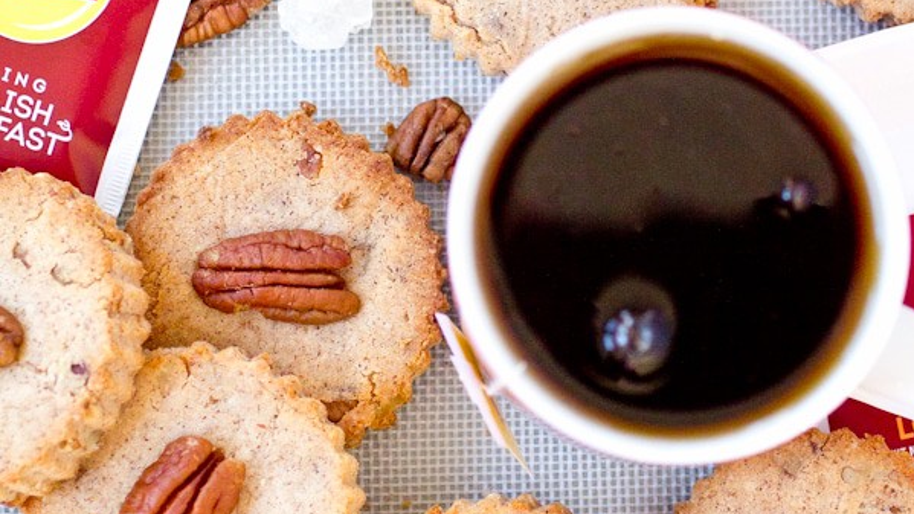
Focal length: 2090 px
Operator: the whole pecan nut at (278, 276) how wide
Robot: about 18 millimetres
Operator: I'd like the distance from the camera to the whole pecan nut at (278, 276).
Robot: about 413 millimetres
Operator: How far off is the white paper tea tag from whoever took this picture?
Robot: about 361 millimetres
